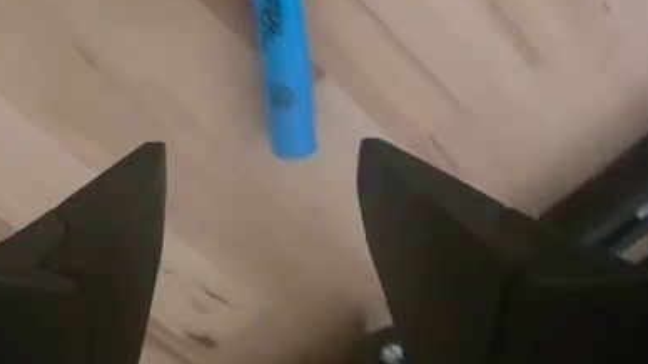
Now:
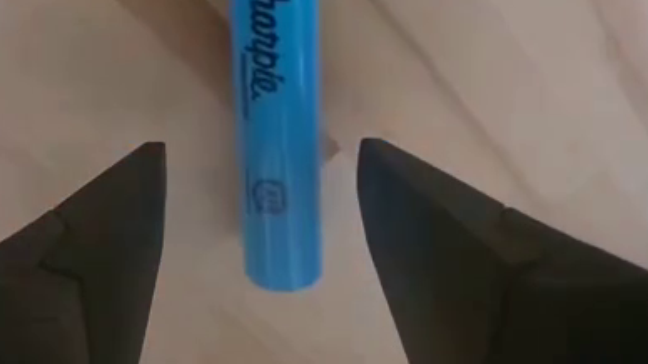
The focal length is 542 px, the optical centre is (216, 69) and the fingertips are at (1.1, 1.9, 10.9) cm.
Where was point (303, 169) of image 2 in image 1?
[302, 81]
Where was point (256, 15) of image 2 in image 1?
out of view
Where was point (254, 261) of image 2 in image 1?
[277, 140]
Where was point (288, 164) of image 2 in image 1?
[293, 78]
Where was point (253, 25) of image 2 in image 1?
out of view
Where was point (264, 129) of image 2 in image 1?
[277, 58]
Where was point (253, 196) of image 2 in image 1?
[274, 99]
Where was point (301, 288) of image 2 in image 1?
[307, 155]
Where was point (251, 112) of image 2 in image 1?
[268, 48]
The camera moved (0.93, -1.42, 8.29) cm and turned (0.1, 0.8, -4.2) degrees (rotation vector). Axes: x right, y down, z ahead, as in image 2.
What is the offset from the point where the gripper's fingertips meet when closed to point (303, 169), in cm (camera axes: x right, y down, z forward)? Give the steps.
Match in image 1: (302, 81)
Lens distortion: small
Without the rotation = (302, 81) rotated by (-0.1, -0.8, 4.2) degrees = (293, 88)
Shift in y = 88 - 169 = -81 px
Pixels from centre = 88 - 69 = 19 px
Depth = (focal length · move down - pixels from centre · move ahead) / shift = (542 · (-1.42) - 19 · 8.29) / (-81) = (-769.64 - 157.51) / (-81) = -927.15 / (-81) = 11.4 cm
Right of the camera = (x - centre x) · depth / focal length = (303 - 216) · 11.4 / 542 = 1.8 cm
Down from the camera = (y - centre y) · depth / focal length = (169 - 69) · 11.4 / 542 = 2.1 cm
Offset = (right, down, depth) - fingertips = (1.8, 2.1, 11.4) - (1.1, 1.9, 10.9) = (0.7, 0.2, 0.5) cm
Would closing now pinch that exact spot? yes
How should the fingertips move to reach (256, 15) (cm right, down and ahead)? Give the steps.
Match in image 1: out of view, so can't triangulate
Depth ≈ 10.1 cm
Right of the camera = (x - centre x) · depth / focal length = (256 - 216) · 10.1 / 542 = 0.7 cm
Down from the camera = (y - centre y) · depth / focal length = (15 - 69) · 10.1 / 542 = -1.0 cm
Offset = (right, down, depth) - fingertips = (0.7, -1.0, 10.1) - (1.1, 1.9, 10.9) = (-0.4, -2.9, -0.8) cm
Would closing now pinch that exact spot? no
